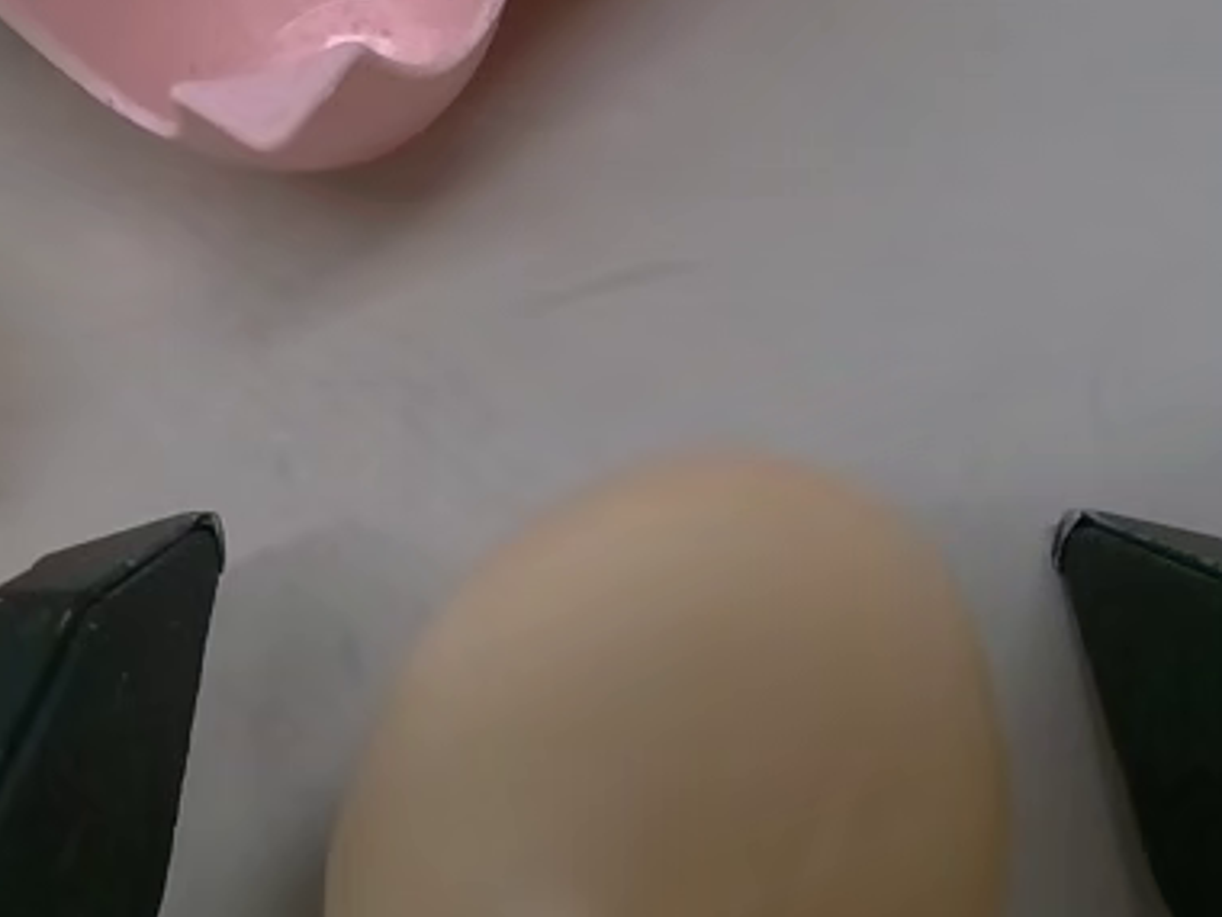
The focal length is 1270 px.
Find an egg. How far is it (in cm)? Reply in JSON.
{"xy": [670, 831], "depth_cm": 6.9}
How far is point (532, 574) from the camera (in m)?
0.078
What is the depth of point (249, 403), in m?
0.124
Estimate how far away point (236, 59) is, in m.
0.128
